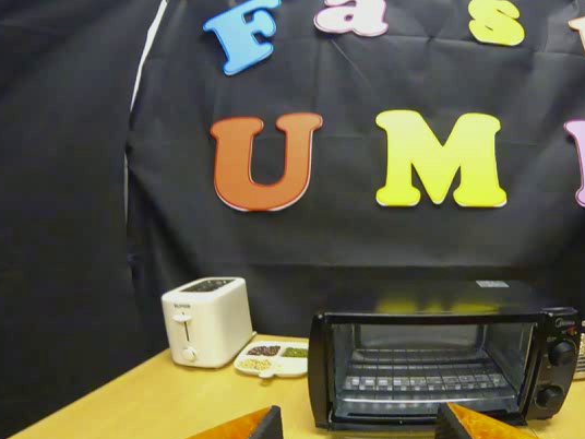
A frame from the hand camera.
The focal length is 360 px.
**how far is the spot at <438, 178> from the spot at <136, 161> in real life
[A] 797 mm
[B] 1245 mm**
[A]

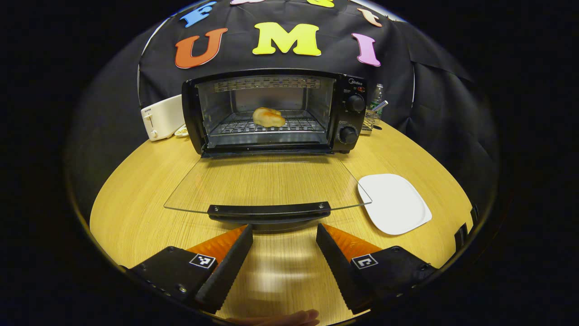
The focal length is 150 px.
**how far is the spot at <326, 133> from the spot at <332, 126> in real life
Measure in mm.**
22 mm

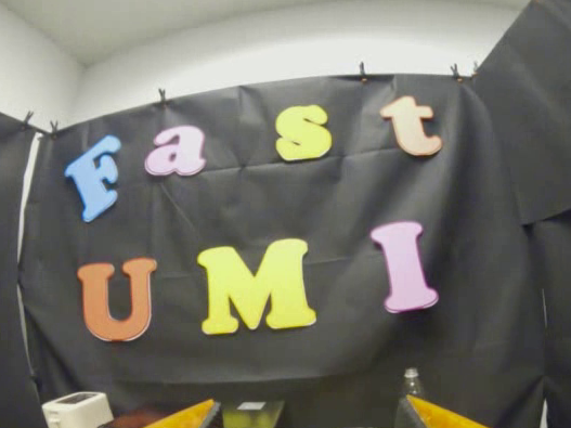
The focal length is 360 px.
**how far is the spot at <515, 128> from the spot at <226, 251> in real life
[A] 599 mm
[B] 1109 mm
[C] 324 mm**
[B]

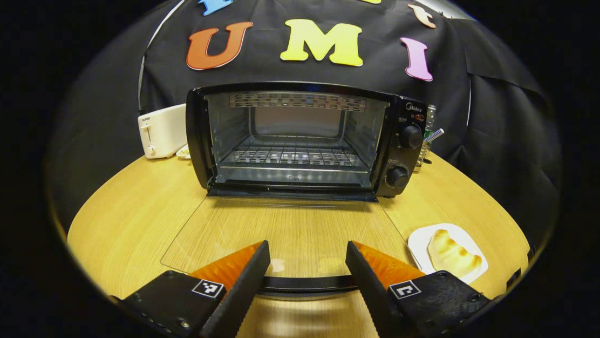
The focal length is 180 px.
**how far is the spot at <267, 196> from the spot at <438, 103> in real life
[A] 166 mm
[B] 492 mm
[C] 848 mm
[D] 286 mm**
[C]

